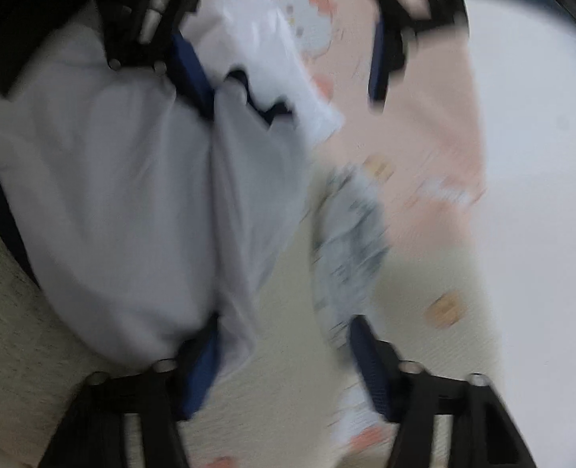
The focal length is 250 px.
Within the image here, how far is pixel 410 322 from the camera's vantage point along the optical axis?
37.9 cm

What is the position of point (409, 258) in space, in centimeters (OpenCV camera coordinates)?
(25.2, 4.8, 46.1)

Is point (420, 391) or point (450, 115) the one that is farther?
point (450, 115)

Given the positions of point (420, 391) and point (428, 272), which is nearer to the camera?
point (420, 391)

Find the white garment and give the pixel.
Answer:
(109, 196)

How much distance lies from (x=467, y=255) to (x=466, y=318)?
0.155 meters

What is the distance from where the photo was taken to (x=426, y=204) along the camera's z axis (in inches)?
20.35

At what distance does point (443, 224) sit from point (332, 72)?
41.6 cm

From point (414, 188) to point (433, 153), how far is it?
0.119 m

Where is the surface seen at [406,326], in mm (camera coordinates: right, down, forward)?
(210, 161, 375)

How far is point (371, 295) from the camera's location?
414mm

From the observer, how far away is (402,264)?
0.457m

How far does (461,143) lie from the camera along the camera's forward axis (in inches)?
20.18

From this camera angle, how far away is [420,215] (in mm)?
508

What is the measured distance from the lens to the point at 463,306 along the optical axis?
357 millimetres

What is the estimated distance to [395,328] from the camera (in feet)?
1.243

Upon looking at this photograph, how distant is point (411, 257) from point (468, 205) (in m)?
0.245
